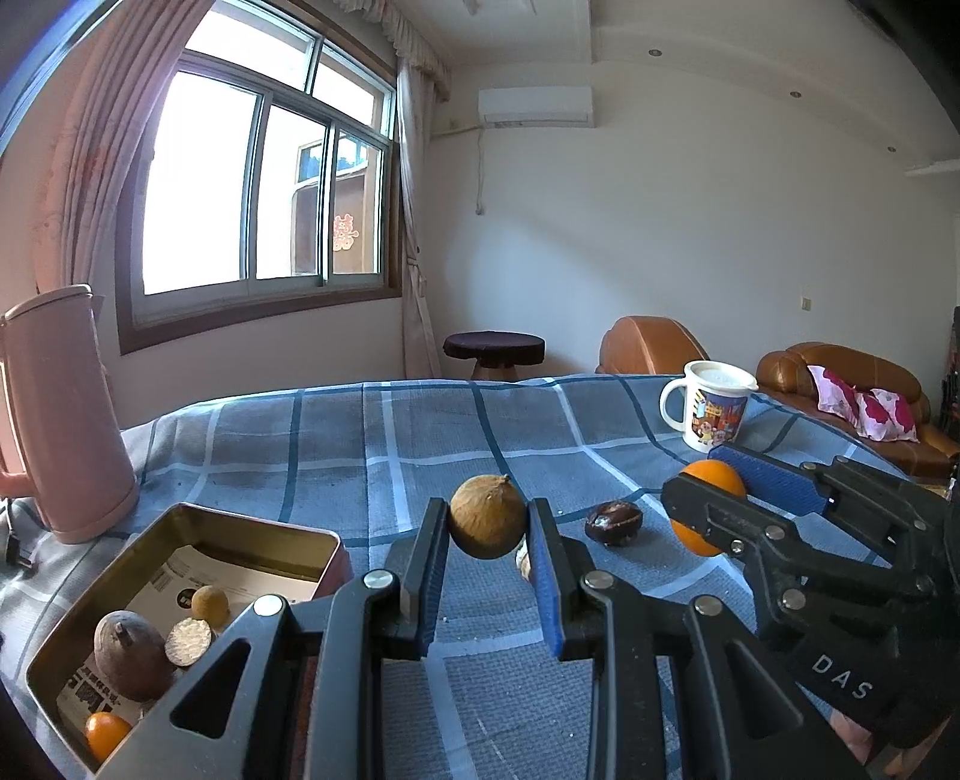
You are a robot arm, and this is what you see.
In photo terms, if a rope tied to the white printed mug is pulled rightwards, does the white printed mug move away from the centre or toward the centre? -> away from the centre
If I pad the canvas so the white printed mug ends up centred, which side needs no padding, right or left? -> left
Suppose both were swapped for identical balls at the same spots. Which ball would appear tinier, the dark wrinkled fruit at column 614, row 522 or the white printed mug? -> the white printed mug
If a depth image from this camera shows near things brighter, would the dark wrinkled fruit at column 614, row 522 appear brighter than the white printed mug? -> yes
